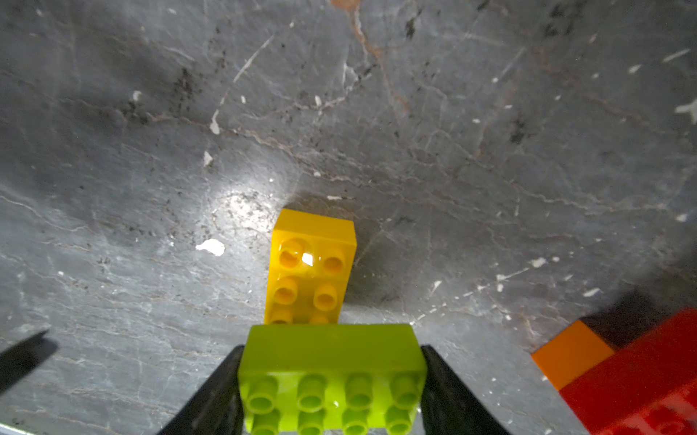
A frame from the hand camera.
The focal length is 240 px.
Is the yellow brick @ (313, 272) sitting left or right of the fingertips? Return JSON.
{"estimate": "left"}

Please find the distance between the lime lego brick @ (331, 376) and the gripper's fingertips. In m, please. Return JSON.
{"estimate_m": 0.010}

